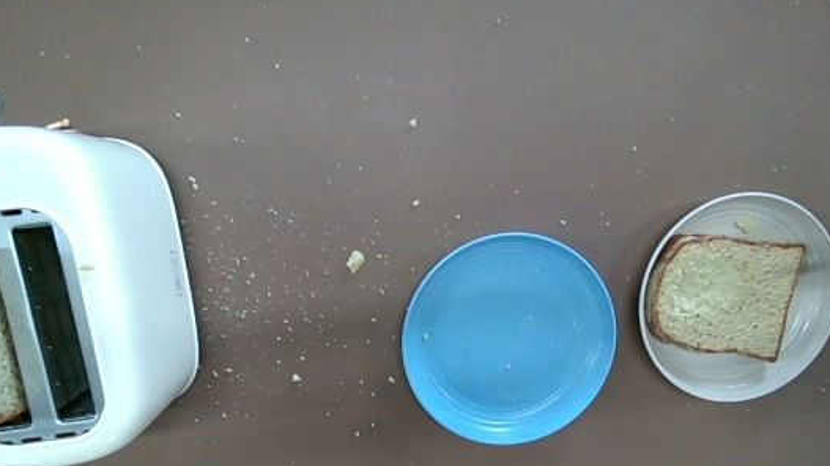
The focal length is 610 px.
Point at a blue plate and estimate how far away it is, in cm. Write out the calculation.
Position in the image: (511, 337)
Edges: (402, 338), (616, 338)
Span in pixels = 616 − 402 = 214 px
Actual span ≈ 19.8 cm
Distance = focal length × actual span ÷ span in pixels = 610 × 19.8 ÷ 214 = 56.4 cm
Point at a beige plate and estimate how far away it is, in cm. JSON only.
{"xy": [824, 295], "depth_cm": 57.5}
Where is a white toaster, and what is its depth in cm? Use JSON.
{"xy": [129, 279], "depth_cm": 40.4}
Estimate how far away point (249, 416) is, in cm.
57.3
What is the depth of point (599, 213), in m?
0.563
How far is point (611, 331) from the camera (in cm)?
56.1
